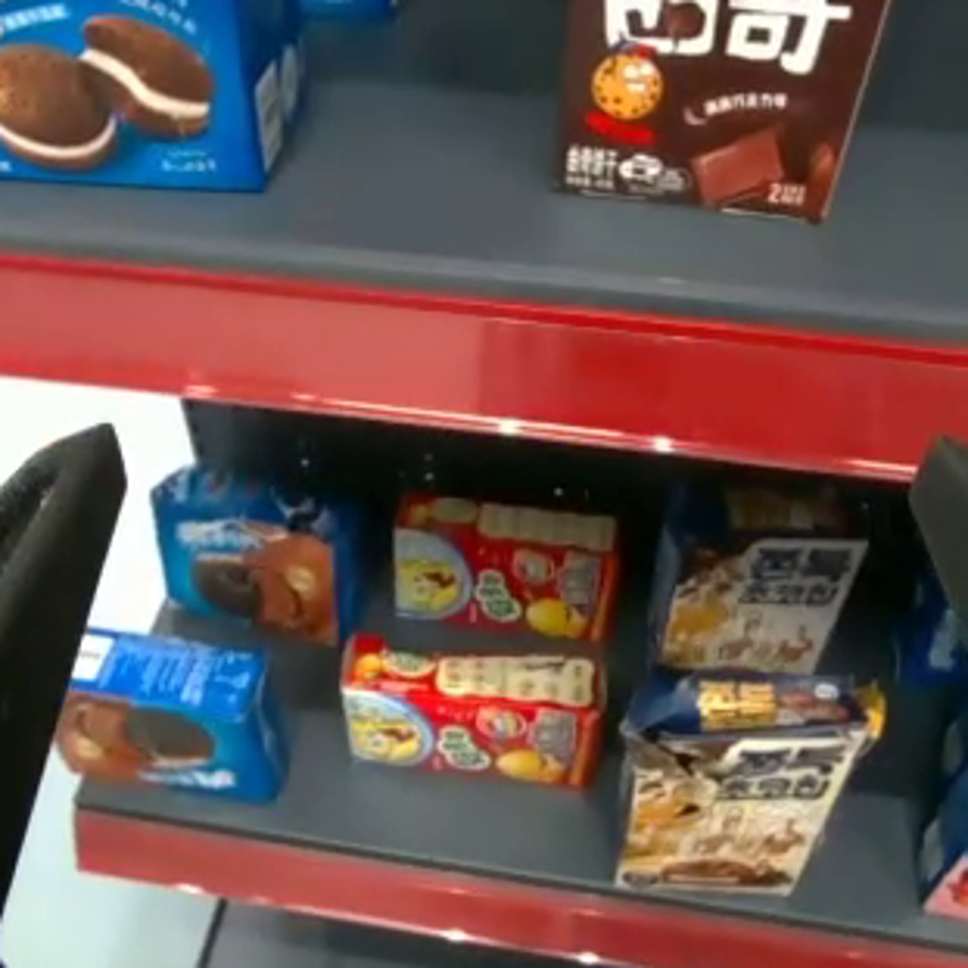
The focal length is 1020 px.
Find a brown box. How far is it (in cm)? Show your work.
Location: (720, 48)
Edge pixels: (563, 66), (864, 86)
Size in pixels = sqrt((864 - 563)^2 + (86 - 66)^2) = 302 px
Real size ≈ 8.8 cm
Depth = focal length * real size / size in pixels = 1020 * 8.8 / 302 = 29.7 cm
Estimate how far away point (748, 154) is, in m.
0.316
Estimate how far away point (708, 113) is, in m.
0.309
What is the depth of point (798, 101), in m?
0.301
